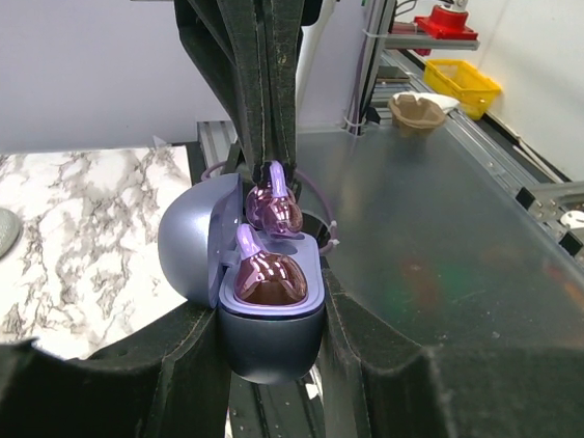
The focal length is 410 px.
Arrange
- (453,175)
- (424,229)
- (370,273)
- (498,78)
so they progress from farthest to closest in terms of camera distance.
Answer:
(498,78), (453,175), (424,229), (370,273)

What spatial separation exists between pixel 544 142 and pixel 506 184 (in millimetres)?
1324

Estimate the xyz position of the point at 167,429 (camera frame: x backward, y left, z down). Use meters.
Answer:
(-0.062, 0.019, 0.033)

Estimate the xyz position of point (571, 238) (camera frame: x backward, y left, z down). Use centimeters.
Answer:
(-60.8, -42.4, 2.9)

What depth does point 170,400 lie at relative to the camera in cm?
6.4

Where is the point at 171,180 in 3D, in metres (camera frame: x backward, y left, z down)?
(-0.630, 0.186, -0.060)

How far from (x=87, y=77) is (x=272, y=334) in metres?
0.673

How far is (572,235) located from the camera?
607 mm

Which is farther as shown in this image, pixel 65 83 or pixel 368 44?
pixel 368 44

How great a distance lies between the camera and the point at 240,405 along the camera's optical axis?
391mm

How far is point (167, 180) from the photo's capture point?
62.9 centimetres

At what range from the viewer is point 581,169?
1.617m

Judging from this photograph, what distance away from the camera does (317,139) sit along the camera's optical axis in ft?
2.516

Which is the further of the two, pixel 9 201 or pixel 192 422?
pixel 9 201

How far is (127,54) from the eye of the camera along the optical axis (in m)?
0.629

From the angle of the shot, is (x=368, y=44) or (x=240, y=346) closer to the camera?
(x=240, y=346)

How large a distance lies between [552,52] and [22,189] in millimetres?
1941

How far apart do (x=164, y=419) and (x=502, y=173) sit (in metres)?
0.810

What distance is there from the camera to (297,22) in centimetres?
12.3

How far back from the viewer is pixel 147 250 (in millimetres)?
520

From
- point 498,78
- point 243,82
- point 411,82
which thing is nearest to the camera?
point 243,82

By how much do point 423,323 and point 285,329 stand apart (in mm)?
435

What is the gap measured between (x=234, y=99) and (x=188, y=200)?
0.063m
